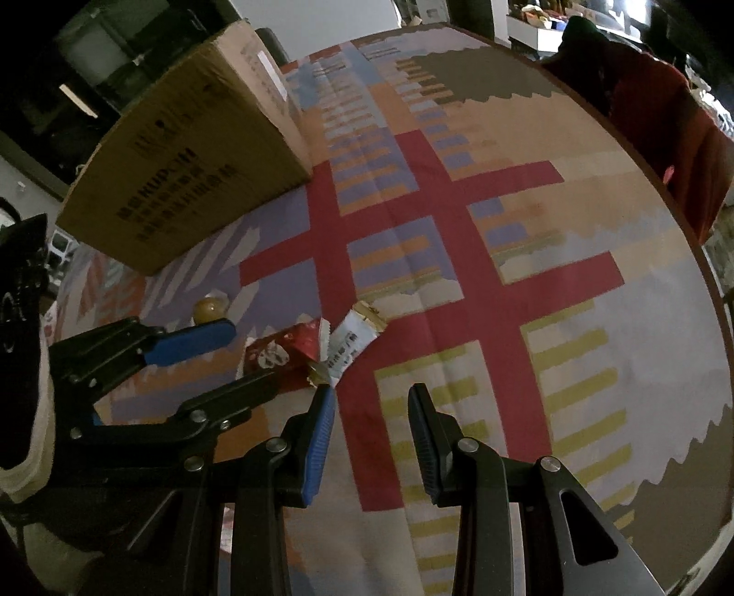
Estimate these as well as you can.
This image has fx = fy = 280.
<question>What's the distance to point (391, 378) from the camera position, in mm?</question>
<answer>154 mm</answer>
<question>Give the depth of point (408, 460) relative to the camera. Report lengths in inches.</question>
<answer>5.4 in</answer>
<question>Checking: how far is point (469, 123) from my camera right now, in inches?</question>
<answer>7.7 in</answer>
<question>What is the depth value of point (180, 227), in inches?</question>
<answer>8.3 in</answer>
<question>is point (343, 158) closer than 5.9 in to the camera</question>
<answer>nope</answer>
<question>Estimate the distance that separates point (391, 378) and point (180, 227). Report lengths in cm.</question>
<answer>23.0 cm</answer>
